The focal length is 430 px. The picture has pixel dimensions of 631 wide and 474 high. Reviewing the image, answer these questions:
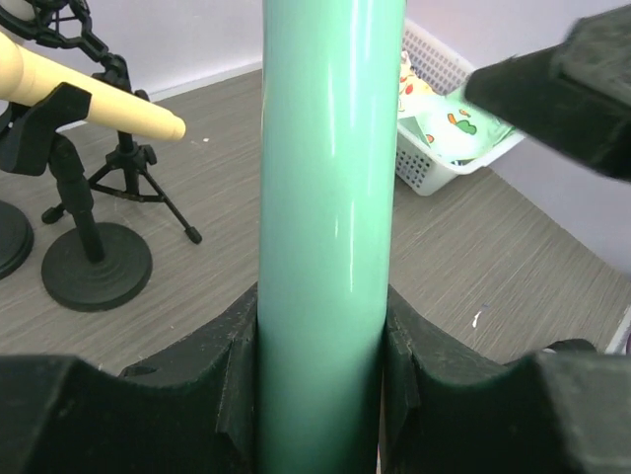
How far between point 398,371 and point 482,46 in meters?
0.759

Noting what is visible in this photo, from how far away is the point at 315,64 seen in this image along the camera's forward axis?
88mm

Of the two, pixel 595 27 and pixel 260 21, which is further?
pixel 260 21

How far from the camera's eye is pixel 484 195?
704mm

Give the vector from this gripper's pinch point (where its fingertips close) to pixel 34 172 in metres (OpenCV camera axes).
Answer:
(-0.204, -0.065, 0.161)

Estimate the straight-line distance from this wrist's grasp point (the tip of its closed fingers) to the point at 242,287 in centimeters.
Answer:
36.8

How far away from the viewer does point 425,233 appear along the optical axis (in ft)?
2.042

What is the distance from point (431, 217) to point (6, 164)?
20.55 inches

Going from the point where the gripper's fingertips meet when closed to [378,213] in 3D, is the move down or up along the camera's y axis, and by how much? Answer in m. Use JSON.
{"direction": "up", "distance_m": 0.024}

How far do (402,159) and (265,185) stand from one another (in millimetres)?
565

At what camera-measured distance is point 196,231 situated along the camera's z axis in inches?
20.35

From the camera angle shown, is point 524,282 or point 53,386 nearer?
point 53,386

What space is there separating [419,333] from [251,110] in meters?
0.649

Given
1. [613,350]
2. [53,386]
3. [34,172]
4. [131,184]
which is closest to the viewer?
[53,386]

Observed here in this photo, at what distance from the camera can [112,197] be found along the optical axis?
0.538 meters

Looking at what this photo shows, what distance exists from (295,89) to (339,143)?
0.015m

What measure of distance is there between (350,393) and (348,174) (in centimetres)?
5.0

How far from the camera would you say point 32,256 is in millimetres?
469

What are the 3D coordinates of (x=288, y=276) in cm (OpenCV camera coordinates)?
(-0.6, 0.9, 9.6)

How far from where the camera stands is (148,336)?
447 millimetres

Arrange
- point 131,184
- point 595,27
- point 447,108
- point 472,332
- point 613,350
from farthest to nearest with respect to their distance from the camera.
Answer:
point 447,108
point 613,350
point 472,332
point 131,184
point 595,27

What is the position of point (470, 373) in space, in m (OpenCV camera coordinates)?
(0.026, 0.022, 0.069)

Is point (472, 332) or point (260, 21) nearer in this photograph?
point (472, 332)

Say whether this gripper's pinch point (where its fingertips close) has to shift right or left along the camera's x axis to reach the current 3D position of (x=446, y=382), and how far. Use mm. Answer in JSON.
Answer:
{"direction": "right", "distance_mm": 16}

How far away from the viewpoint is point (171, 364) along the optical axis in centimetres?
7.7

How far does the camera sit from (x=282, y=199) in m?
0.095

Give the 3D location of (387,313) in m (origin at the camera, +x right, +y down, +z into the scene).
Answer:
(0.019, 0.020, 0.111)
